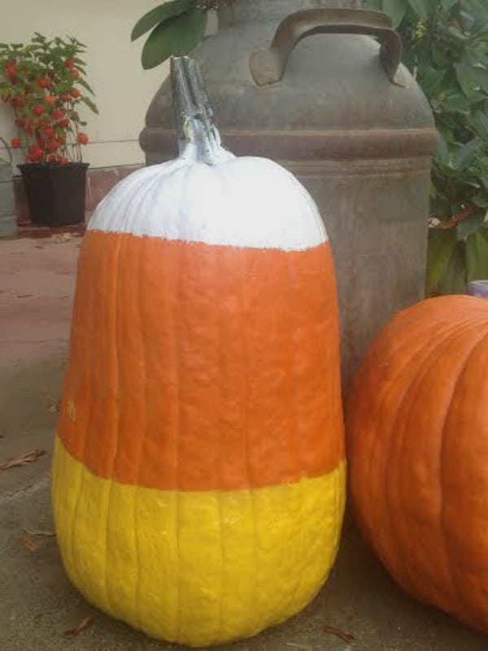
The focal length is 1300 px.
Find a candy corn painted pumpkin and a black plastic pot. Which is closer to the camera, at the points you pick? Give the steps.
Candy corn painted pumpkin: at (202, 395), depth ~ 118.9 cm
Black plastic pot: at (55, 192), depth ~ 396.2 cm
Compare the depths: 118.9 < 396.2
Closer to the camera: candy corn painted pumpkin
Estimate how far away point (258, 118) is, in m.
1.431
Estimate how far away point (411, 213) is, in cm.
153.9
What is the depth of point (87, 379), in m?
1.231
